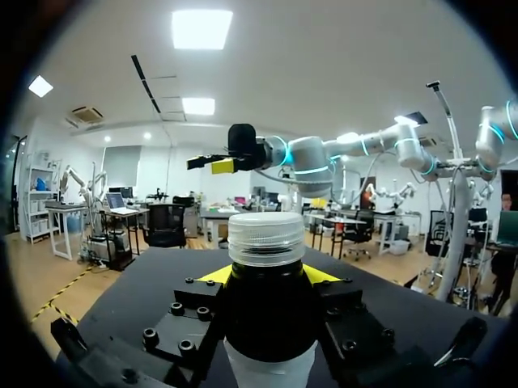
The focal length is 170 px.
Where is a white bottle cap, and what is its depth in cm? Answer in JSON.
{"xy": [267, 238], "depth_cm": 8.3}
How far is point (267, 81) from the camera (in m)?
1.659
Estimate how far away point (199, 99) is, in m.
1.938
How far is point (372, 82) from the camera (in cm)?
134.4
